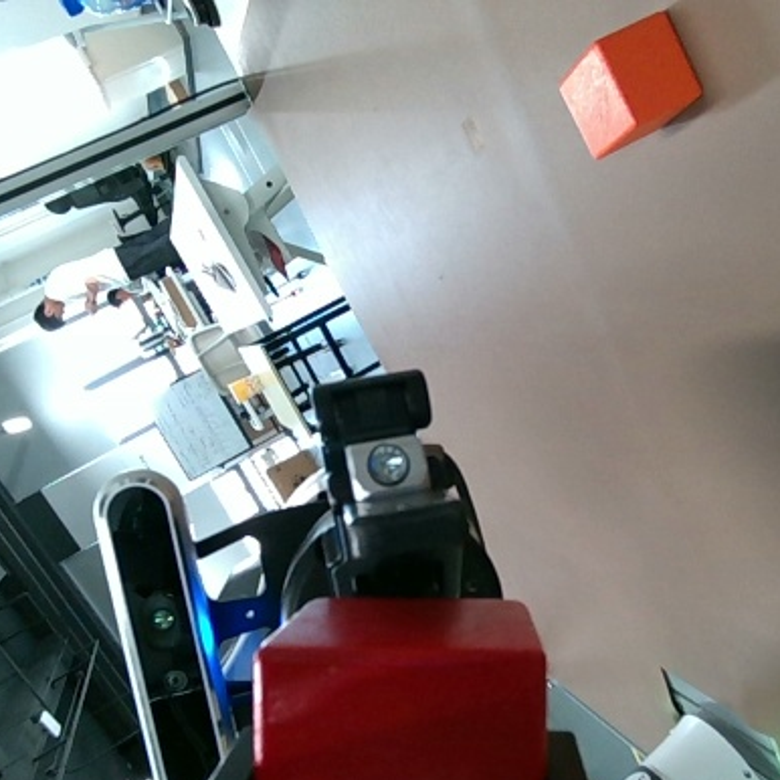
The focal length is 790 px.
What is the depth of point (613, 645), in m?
1.083
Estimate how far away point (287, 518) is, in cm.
25.7
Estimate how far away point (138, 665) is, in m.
0.229
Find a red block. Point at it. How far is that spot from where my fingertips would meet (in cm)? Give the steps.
Where the fingertips would meet: pixel (414, 772), depth: about 16.4 cm
Red block: pixel (401, 708), depth: about 13.6 cm
Forward = object depth - fingertip depth = 13.6 - 16.4 = -2.8 cm
Right of the fingertips: about 0.0 cm
Down from the fingertips: about -2.1 cm
Total distance = sqrt(forward^2 + right^2 + down^2) = sqrt((-2.8)^2 + 0.0^2 + (-2.1)^2) = 3.5 cm
